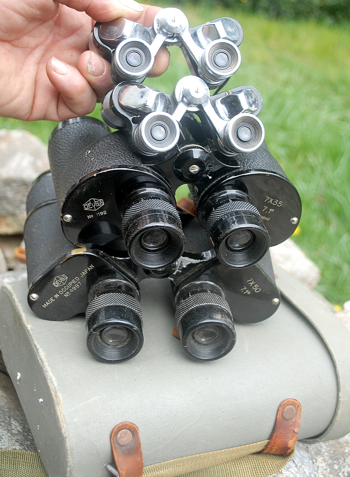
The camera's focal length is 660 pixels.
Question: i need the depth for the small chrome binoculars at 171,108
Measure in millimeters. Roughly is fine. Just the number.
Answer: 485

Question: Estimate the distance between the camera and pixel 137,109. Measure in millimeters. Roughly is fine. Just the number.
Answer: 475

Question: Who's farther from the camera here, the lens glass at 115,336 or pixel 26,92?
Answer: pixel 26,92

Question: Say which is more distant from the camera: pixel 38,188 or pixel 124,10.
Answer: pixel 38,188

